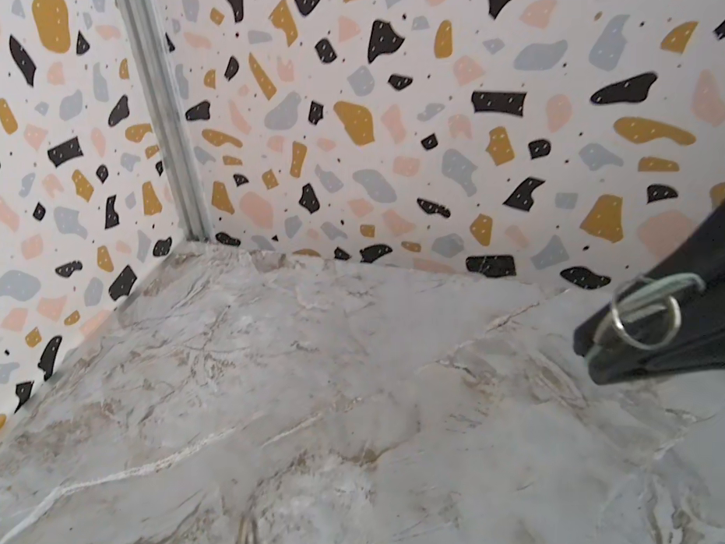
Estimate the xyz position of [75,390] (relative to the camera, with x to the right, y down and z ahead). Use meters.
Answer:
(-0.330, 0.128, 0.540)

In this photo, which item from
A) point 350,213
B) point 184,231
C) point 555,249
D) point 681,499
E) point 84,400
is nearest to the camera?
point 681,499

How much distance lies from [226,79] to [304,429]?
456 millimetres

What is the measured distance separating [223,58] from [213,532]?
54.8 cm

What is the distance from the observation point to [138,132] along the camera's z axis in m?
0.706

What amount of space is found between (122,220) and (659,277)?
0.671 m

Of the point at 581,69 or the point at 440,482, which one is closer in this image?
the point at 440,482

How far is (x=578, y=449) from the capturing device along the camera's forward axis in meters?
0.476

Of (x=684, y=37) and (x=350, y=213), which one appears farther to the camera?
(x=350, y=213)

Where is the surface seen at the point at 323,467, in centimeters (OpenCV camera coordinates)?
(-3.7, 16.2, 45.9)

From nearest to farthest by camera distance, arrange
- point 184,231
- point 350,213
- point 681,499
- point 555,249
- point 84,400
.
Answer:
point 681,499, point 84,400, point 555,249, point 350,213, point 184,231

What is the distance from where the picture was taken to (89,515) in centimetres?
41.7

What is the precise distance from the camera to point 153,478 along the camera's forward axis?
0.449 m

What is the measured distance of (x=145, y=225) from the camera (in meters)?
0.739

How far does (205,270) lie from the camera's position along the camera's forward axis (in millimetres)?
717

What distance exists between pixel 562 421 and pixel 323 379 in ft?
0.694

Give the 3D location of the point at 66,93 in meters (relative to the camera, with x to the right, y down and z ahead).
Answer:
(-0.358, -0.205, 0.583)

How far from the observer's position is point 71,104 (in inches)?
23.25

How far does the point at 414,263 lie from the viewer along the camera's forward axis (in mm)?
766

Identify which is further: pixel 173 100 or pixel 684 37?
pixel 173 100

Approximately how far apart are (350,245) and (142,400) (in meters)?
0.373

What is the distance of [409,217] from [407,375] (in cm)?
24.8

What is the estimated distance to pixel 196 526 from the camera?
411 mm
